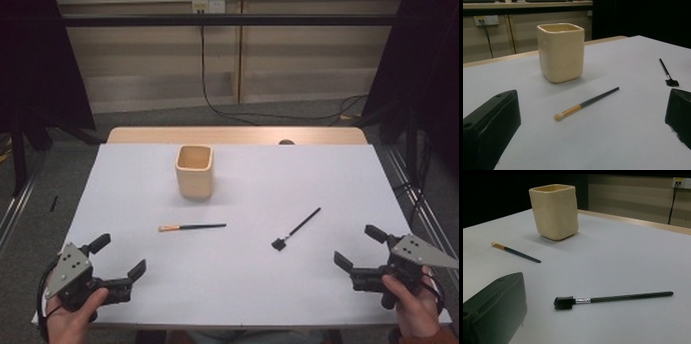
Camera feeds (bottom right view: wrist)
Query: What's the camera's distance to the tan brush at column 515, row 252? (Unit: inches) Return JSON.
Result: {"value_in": 14.9}
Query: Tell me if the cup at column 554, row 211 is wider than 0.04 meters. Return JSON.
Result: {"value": true}
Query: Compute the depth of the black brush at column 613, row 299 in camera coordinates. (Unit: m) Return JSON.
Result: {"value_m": 0.248}
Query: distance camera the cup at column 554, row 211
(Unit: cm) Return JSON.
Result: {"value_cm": 38.4}
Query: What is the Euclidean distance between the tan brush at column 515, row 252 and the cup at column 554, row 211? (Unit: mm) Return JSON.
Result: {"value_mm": 118}
